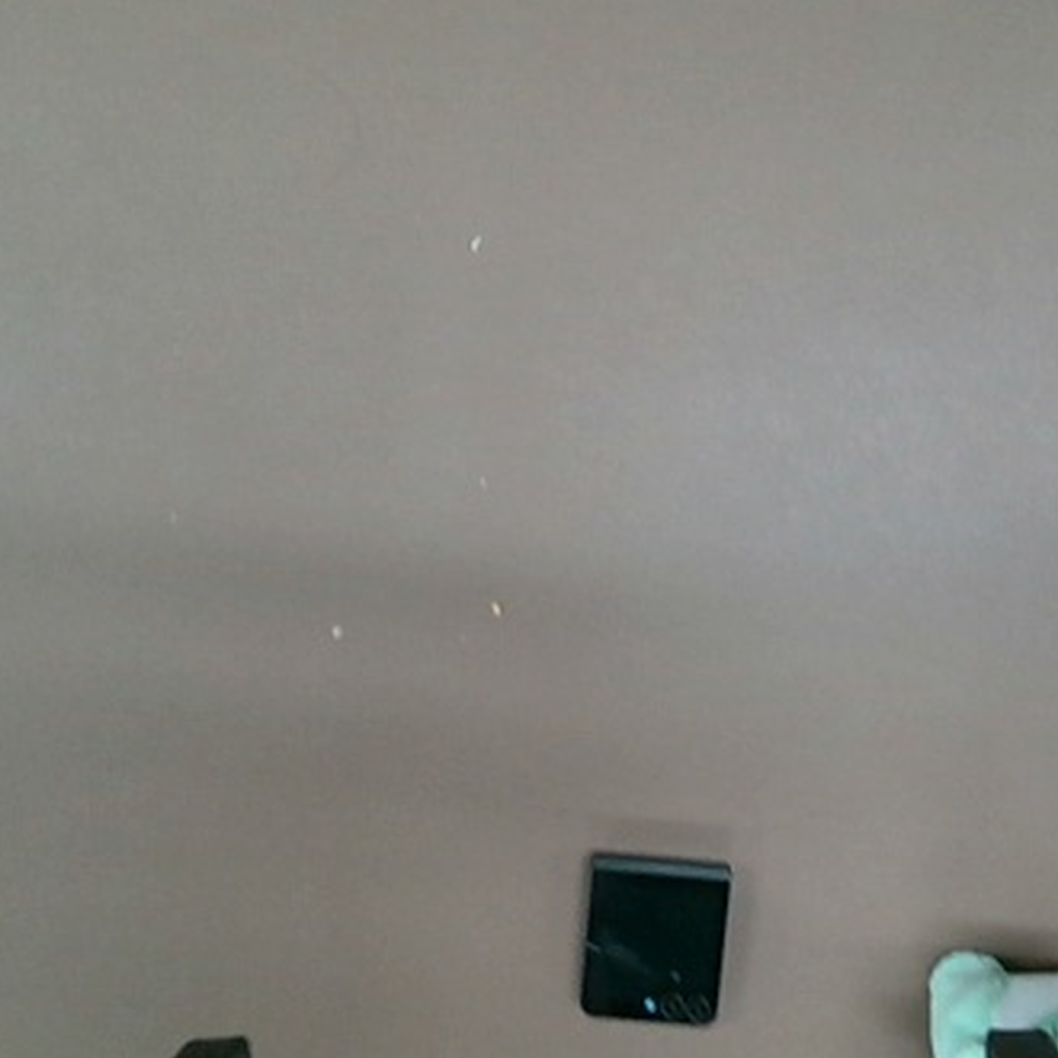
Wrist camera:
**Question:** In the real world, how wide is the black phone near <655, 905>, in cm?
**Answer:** 7.0 cm

